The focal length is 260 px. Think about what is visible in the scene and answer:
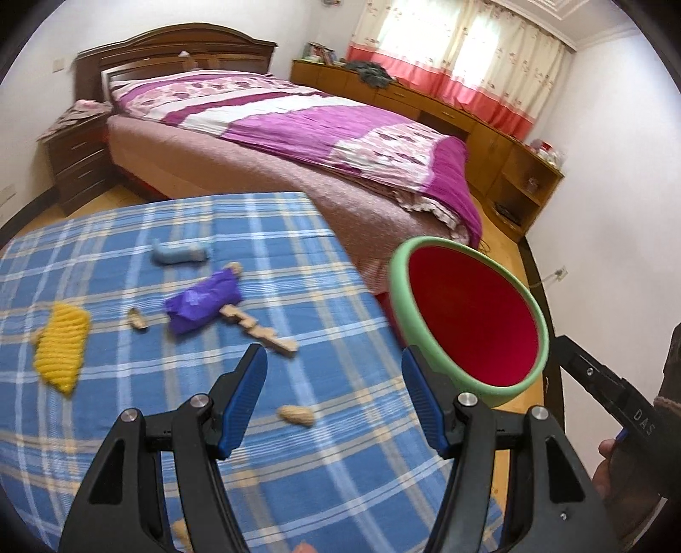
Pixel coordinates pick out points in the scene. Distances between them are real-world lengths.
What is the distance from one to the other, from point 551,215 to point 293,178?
1.998 metres

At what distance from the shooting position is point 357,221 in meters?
0.667

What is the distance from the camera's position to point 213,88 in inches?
49.60

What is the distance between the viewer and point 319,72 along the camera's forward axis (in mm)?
2396

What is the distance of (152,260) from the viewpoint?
0.240 metres

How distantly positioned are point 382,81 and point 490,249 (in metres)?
2.115

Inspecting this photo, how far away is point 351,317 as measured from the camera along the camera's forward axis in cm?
26.5

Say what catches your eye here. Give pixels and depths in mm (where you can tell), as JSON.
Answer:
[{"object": "dark nightstand", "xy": [77, 158]}, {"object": "small shell", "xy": [137, 319], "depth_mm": 186}, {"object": "pale blue wad", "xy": [179, 254], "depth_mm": 241}, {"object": "purple wrapper", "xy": [204, 304], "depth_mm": 204}, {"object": "yellow foam net", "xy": [62, 345]}, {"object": "blue plaid cloth", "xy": [106, 397]}]

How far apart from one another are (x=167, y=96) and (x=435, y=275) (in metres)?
1.688

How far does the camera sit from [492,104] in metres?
2.096

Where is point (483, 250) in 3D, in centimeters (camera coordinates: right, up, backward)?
(103.7, 22.2, -164.9)

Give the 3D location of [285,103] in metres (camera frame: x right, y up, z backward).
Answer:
(-0.296, 1.004, -1.205)

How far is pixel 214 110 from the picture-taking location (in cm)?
89.6

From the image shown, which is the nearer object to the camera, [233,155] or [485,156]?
[233,155]

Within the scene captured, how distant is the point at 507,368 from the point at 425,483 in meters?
0.233

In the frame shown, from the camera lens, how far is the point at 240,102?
111.3 centimetres

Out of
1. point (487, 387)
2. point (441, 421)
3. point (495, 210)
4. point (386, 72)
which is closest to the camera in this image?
point (441, 421)
